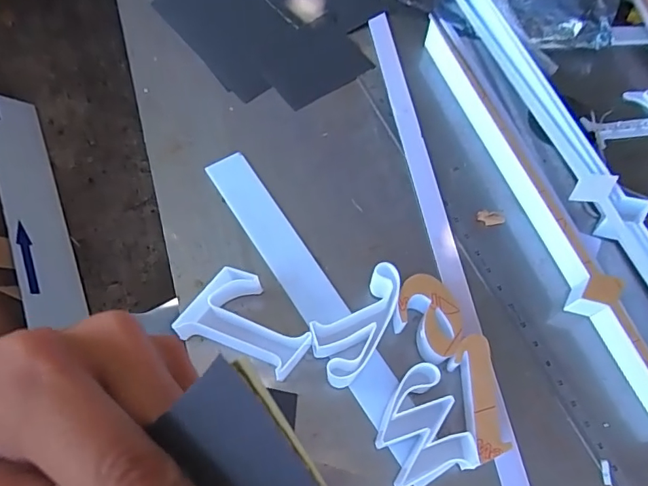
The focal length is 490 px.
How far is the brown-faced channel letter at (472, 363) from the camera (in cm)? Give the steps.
Opposite edges: (404, 281), (510, 446)
Real size ≈ 21.2 cm
Size in the image = √((510 - 404)² + (446 - 281)²) = 196 px
Depth = focal length × real size / size in the image = 490 × 21.2 / 196 = 53.0 cm
